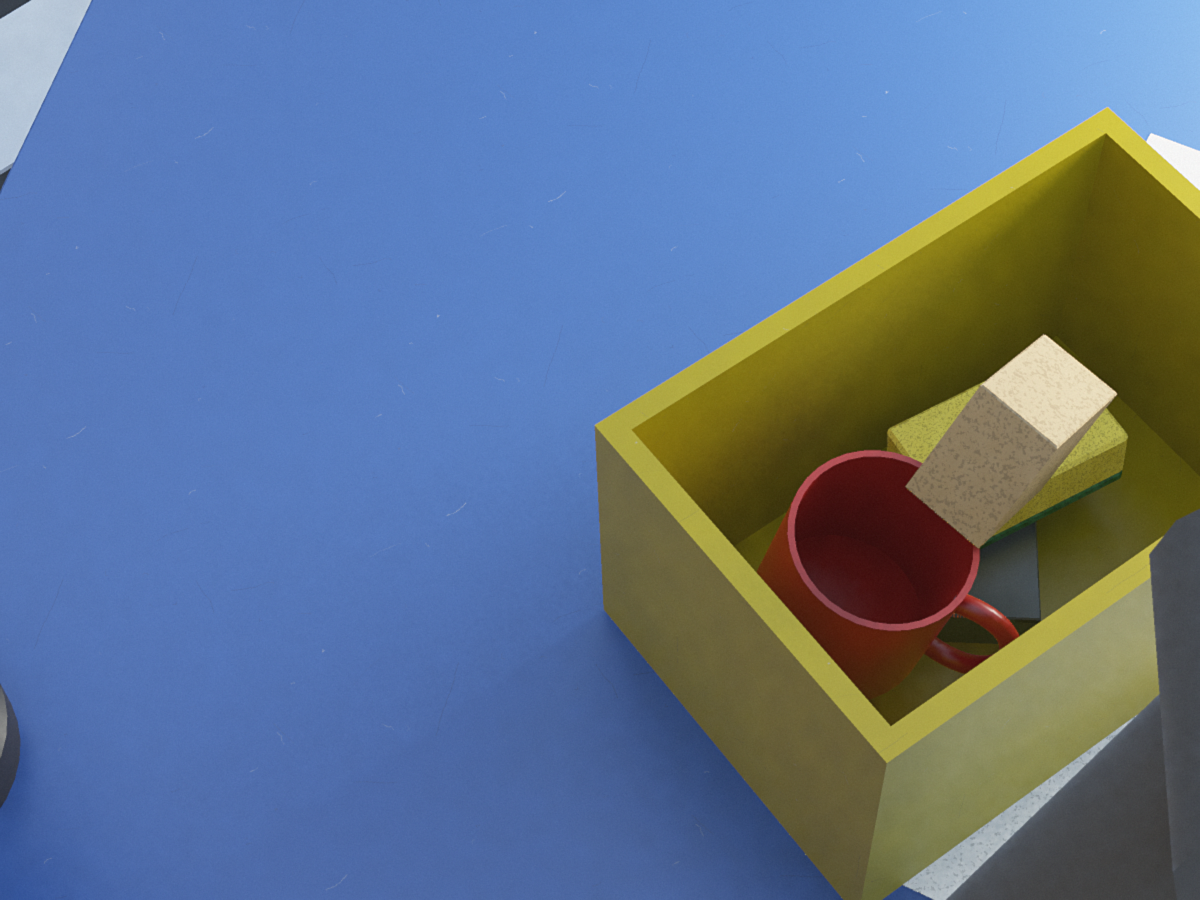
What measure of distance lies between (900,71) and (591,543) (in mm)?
357

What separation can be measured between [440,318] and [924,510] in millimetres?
314

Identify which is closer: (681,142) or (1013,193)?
(1013,193)

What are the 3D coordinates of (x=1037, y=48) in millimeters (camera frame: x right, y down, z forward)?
(253, -232, 1363)

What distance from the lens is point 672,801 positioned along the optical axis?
1.119m

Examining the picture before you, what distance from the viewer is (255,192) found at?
51.99 inches

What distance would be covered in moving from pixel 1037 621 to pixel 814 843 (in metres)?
0.157

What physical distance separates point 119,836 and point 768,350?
38.4 centimetres

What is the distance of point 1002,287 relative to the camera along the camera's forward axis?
1.164 metres

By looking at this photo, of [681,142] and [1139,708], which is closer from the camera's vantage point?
[1139,708]

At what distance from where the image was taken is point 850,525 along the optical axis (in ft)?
3.711

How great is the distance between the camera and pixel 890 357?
1.141 m

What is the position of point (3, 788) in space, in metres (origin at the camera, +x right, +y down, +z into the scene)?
(-0.283, 0.160, 1.117)

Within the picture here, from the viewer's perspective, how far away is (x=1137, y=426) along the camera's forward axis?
1220 millimetres

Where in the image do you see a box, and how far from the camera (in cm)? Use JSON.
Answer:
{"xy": [1010, 440], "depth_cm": 100.8}

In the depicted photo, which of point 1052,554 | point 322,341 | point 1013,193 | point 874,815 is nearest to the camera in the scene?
point 874,815

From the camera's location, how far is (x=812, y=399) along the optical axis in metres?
1.121

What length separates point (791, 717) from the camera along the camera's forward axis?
1.013 meters
